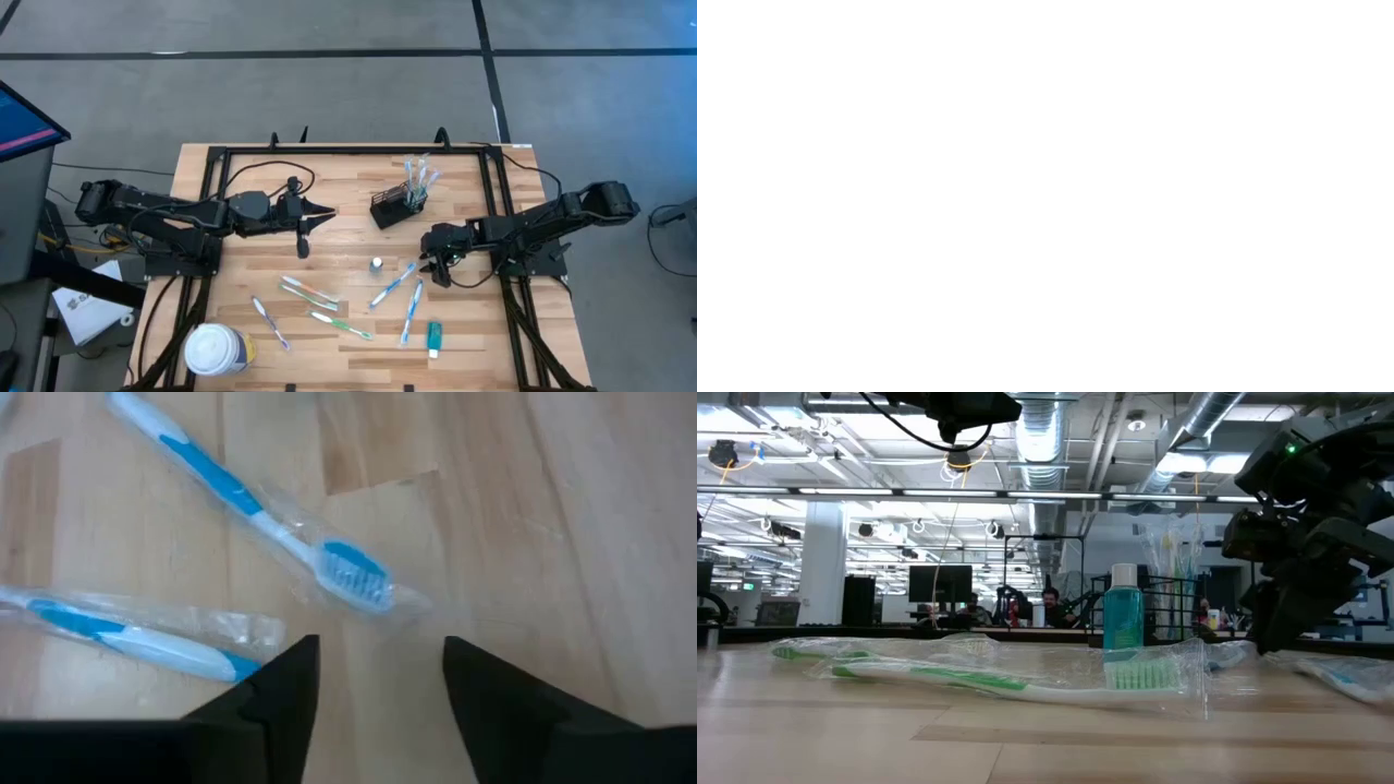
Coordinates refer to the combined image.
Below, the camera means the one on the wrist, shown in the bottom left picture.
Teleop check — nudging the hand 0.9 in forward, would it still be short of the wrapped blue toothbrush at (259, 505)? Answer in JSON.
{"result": true}
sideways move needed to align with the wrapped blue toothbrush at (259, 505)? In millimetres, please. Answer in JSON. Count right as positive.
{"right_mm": -47}
